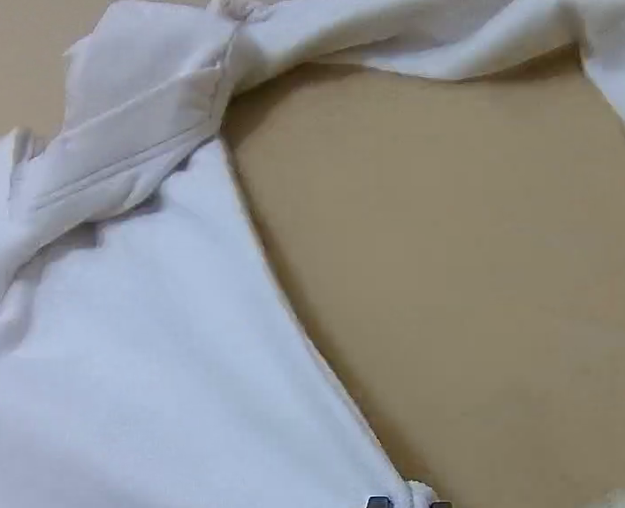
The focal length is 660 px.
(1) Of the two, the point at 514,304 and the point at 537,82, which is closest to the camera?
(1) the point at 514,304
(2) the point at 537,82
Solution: 1
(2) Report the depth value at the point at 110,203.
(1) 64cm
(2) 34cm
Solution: 2
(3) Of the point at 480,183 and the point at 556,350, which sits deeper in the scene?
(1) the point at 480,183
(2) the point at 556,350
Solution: 1
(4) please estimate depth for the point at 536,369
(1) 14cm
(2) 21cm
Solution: 2
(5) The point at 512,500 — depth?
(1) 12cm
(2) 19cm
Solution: 2
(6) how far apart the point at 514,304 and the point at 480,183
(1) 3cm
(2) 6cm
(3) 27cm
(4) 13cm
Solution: 2
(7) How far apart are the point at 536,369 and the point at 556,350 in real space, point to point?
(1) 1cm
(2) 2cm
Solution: 1
